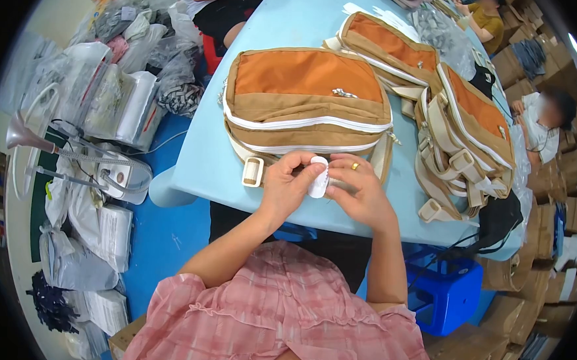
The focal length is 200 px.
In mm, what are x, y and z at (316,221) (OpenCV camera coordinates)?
(46, 69, 331)

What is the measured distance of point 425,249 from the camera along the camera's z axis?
0.945 m

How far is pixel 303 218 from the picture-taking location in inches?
13.04

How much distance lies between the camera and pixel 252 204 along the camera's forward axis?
0.322m

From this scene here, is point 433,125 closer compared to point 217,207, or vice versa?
point 433,125

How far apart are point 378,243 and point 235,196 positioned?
0.780 feet

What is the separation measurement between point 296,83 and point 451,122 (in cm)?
28.1

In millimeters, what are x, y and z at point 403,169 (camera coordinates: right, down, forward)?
(232, -20, 360)

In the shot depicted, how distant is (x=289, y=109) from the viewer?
289 millimetres

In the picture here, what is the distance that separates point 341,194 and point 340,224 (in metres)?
0.081

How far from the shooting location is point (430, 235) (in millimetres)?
337

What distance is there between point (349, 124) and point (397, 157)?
0.142 meters

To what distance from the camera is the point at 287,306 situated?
0.223 m

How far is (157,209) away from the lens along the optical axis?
981 millimetres

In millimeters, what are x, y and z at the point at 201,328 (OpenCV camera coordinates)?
(-100, 167, 166)

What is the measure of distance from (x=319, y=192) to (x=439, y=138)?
222 millimetres

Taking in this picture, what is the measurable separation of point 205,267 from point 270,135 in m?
0.226

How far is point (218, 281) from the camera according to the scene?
26.8 cm

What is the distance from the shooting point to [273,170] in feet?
0.865
